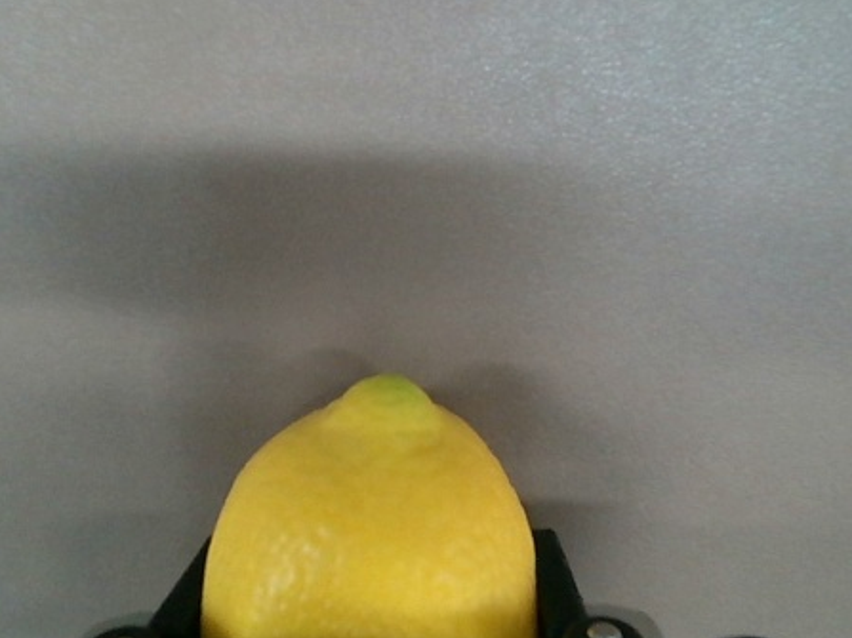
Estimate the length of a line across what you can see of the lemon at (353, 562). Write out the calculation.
Actual size ≈ 5.5 cm
Edge pixels: (206, 562), (532, 562)
Apparent size = 532 - 206 = 326 px
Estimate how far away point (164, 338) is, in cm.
15.6
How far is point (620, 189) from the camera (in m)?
0.145
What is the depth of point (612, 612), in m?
0.165
